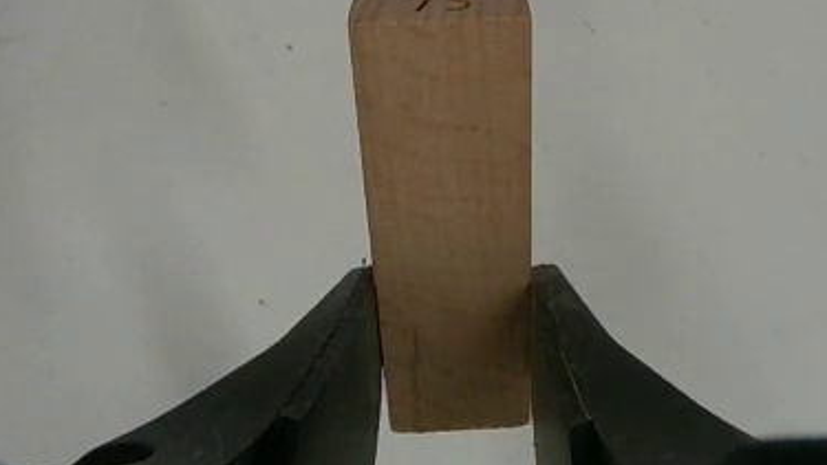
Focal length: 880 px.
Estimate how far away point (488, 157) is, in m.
0.125
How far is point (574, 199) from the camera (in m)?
0.399
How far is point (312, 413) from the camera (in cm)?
8.6
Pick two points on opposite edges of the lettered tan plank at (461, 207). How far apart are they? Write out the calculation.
Actual size ≈ 2.4 cm
Opposite edges: (370, 213), (531, 204)
Size in the image = sqrt((531 - 370)^2 + (213 - 204)^2) = 161 px
